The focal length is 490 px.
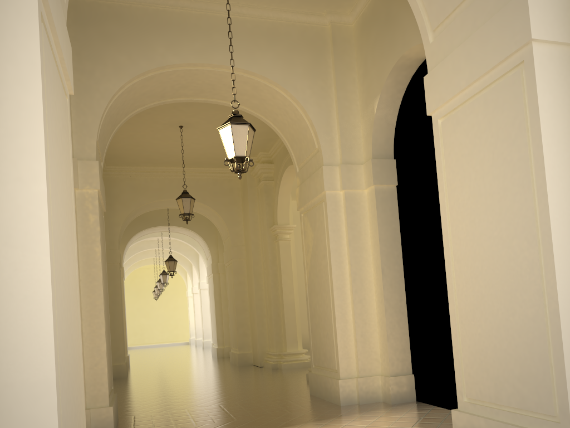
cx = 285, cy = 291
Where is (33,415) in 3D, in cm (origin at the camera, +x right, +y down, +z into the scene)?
(-139, 68, 270)

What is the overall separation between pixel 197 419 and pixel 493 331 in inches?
193

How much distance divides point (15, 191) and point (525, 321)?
390 centimetres

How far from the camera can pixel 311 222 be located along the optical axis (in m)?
8.91

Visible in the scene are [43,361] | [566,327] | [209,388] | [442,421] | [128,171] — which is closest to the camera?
[43,361]

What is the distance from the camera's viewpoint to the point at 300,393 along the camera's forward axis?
9.61 meters

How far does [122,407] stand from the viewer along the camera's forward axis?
942 cm

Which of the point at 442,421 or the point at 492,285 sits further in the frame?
the point at 442,421

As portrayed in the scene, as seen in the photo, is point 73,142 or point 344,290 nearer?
point 73,142

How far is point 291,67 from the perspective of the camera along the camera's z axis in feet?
26.9

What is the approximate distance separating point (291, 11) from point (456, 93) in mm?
4594

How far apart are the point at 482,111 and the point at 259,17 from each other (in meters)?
5.10

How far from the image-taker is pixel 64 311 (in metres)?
3.20

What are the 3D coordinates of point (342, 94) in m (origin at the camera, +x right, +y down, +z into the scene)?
(0.97, -3.36, 8.31)

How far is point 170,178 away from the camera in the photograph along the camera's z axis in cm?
1591

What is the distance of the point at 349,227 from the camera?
322 inches

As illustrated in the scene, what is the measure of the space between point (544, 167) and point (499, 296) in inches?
46.4

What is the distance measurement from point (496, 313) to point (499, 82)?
2039 millimetres

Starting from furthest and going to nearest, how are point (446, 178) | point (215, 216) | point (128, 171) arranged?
point (215, 216) → point (128, 171) → point (446, 178)

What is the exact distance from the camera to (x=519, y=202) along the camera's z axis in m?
4.13

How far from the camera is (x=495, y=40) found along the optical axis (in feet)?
13.9

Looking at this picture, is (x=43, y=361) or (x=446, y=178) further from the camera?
(x=446, y=178)

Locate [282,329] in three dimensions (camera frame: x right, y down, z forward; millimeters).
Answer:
(-76, 1127, 14785)
